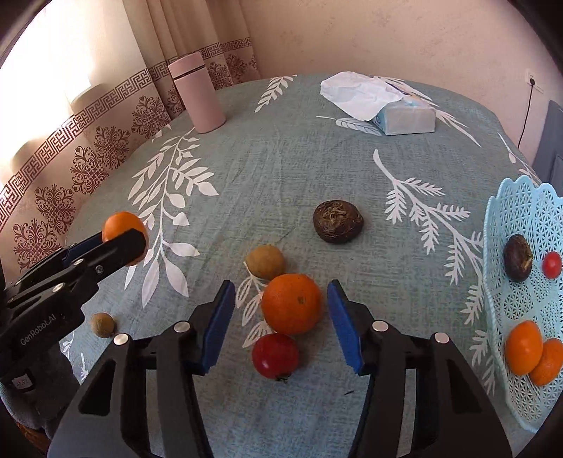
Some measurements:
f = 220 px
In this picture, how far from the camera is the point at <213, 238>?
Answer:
201 millimeters.
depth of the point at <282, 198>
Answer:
214 millimeters.
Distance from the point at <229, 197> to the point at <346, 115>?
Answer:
226 millimeters.
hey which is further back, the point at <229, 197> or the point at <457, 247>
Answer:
The point at <229, 197>.
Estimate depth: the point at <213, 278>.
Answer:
174 millimeters.
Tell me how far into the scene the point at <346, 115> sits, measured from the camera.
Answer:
298 millimeters.
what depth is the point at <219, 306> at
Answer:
92 millimeters.
